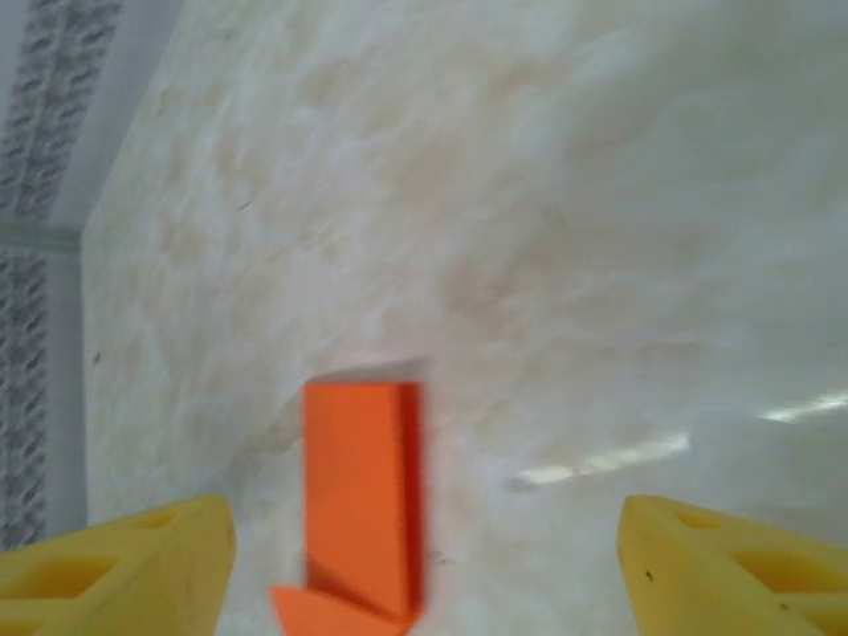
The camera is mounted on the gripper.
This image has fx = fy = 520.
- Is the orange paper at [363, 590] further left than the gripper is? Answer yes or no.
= Yes.
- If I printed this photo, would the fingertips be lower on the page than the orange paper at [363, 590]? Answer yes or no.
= No.
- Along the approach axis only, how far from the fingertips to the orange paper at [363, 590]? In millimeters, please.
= 92
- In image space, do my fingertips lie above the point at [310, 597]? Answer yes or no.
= Yes.
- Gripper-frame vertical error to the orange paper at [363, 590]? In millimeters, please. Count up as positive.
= -141
